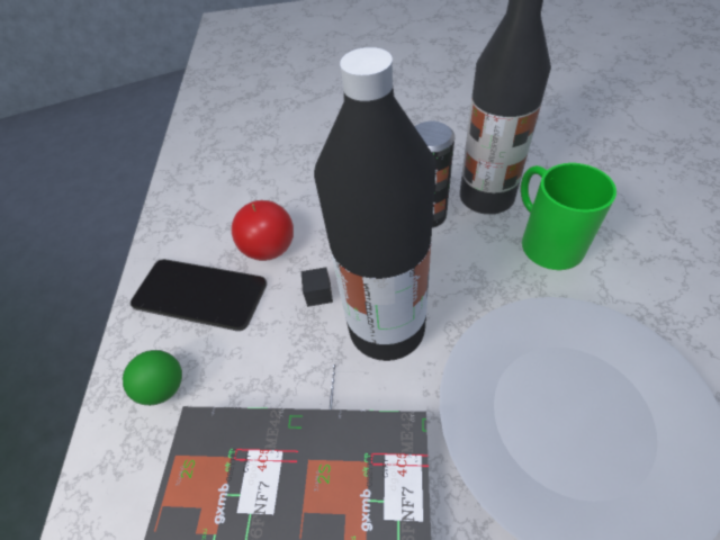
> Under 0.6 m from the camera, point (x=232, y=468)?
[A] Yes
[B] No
[A] Yes
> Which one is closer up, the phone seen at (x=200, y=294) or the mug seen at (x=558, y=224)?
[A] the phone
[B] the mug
[B] the mug
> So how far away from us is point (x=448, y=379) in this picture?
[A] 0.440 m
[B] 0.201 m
[A] 0.440 m
